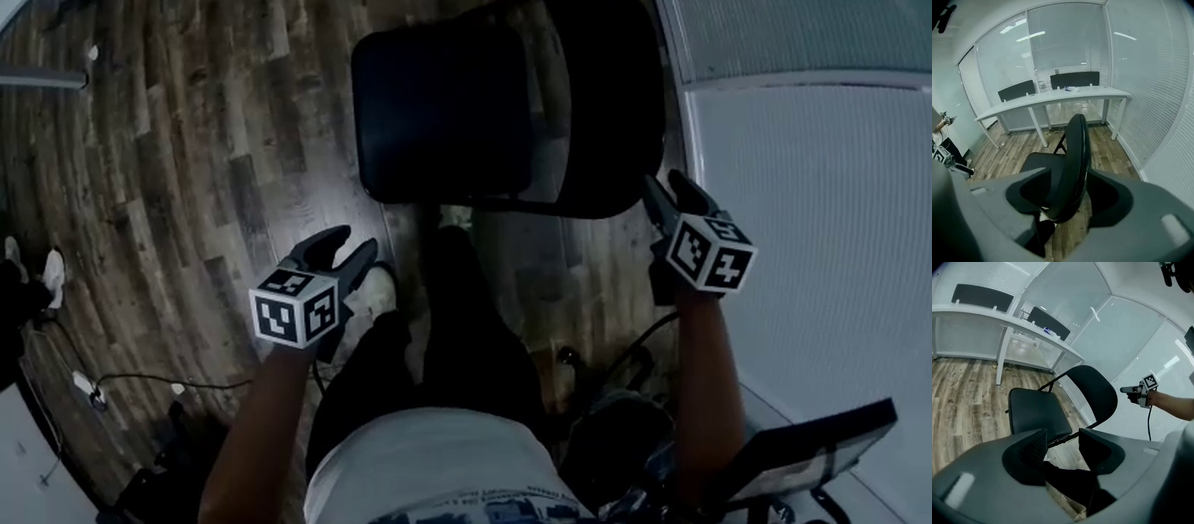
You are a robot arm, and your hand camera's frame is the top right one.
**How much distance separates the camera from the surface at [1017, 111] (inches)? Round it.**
59

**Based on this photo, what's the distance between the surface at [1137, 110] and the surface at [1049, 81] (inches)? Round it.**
52

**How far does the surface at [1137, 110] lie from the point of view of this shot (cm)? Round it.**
63

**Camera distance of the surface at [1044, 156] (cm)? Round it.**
63

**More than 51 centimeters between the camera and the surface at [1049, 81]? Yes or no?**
yes

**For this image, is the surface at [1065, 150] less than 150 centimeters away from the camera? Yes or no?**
yes

